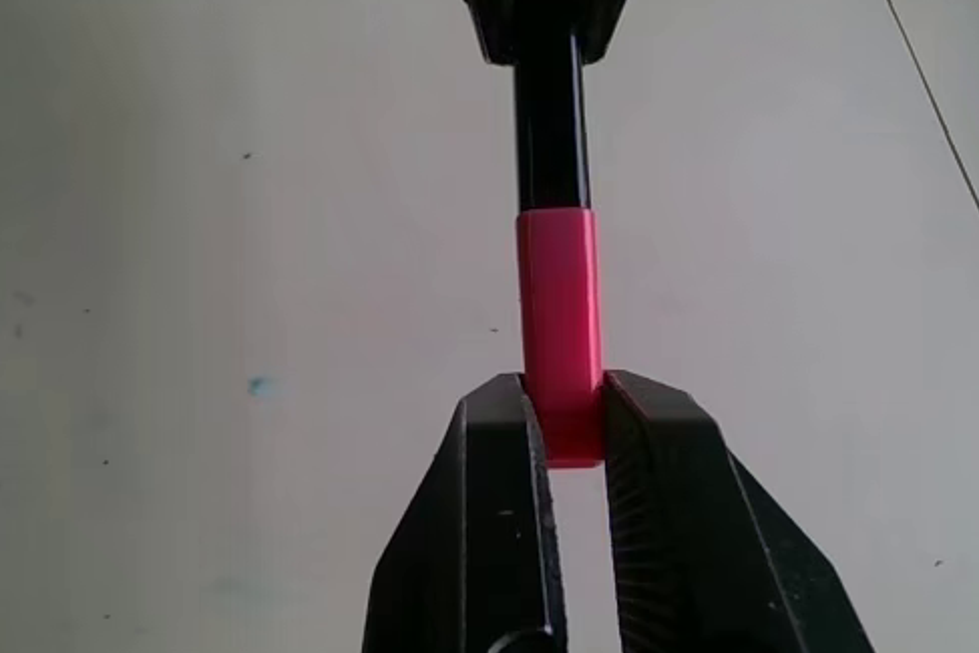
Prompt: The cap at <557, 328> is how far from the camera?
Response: About 9.9 cm.

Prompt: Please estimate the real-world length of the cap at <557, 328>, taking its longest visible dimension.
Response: About 3.3 cm.

